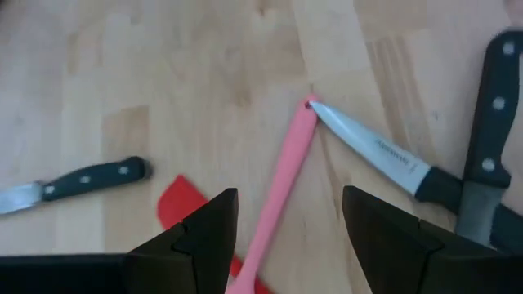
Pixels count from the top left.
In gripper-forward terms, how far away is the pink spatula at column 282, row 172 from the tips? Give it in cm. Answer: 7.0
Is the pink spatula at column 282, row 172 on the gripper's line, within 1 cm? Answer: no
